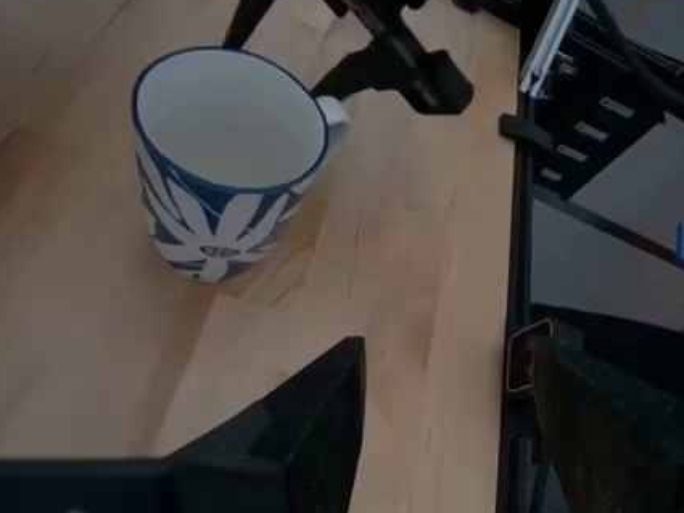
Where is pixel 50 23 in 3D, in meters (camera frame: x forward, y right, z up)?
(0.369, -0.188, 0.152)

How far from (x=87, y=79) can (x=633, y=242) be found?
2.10 metres

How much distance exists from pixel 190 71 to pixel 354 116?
194 millimetres

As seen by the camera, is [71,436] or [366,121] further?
[366,121]

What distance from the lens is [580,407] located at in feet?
0.26

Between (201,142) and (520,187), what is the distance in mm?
305

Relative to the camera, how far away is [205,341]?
11.79 inches

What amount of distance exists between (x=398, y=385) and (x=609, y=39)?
0.54m

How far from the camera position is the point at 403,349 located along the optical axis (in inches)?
13.34

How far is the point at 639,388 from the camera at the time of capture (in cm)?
7.3

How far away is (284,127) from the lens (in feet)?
0.86

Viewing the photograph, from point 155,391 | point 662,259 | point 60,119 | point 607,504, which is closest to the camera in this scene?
point 607,504

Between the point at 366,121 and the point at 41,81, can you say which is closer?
the point at 41,81

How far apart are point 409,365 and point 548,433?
24.8cm

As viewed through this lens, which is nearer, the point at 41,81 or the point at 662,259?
the point at 41,81

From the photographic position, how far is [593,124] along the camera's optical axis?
2.181 ft

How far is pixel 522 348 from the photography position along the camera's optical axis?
13.19 inches

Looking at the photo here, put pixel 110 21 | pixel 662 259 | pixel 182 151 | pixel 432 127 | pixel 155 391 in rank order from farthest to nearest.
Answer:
pixel 662 259, pixel 432 127, pixel 110 21, pixel 155 391, pixel 182 151

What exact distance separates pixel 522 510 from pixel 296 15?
425 millimetres

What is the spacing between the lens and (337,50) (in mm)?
459

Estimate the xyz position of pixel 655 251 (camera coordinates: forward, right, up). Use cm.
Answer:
(199.9, 129.1, 2.2)

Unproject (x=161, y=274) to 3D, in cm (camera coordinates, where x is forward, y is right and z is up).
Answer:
(31.0, -10.1, -1.0)

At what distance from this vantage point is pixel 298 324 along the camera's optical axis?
1.060ft
